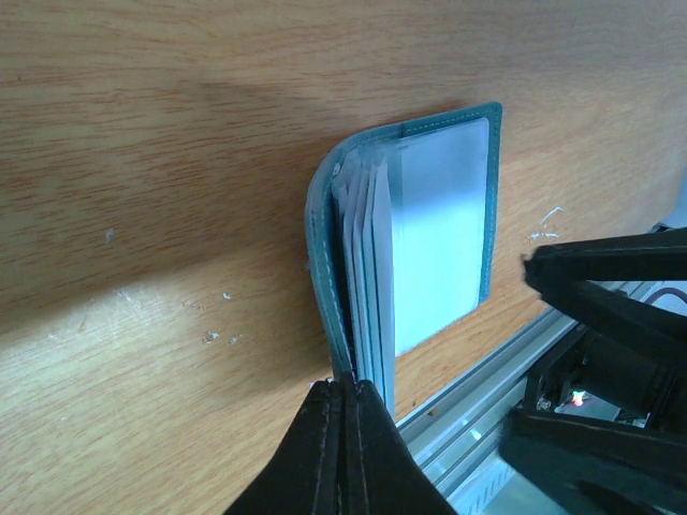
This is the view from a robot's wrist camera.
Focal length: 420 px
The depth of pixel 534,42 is 0.207 m.
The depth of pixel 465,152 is 0.175 m.
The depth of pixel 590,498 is 0.088 m.
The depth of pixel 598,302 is 0.129 m.
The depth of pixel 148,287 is 0.117 m.
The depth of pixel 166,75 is 0.104 m.
